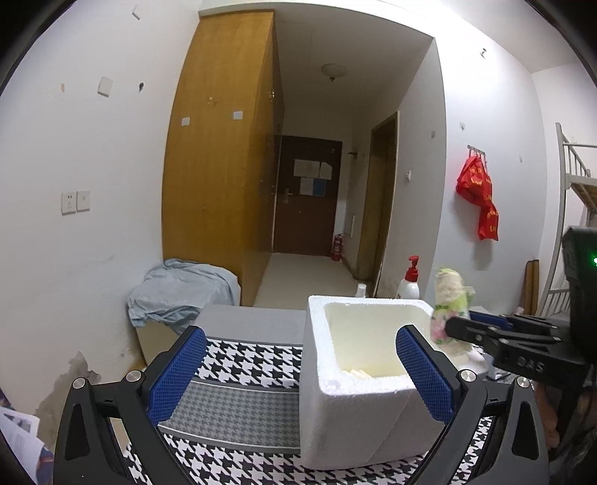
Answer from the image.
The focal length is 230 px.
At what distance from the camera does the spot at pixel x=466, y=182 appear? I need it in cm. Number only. 114.5
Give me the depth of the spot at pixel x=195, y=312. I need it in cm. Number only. 100.9
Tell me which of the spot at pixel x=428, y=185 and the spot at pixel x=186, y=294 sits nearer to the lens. spot at pixel x=186, y=294
